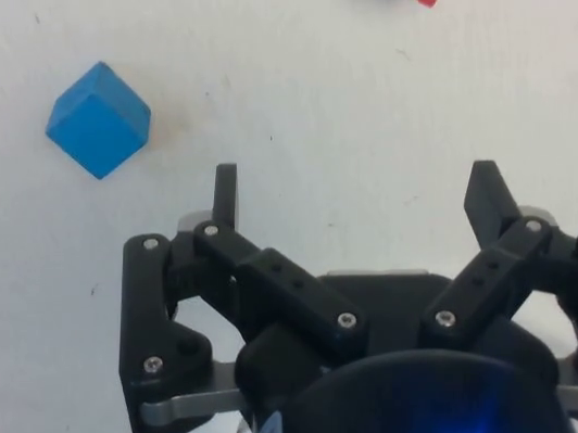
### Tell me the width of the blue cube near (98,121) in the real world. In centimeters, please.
approximately 6.6 cm

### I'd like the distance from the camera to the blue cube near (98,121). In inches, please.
approximately 17.7 in

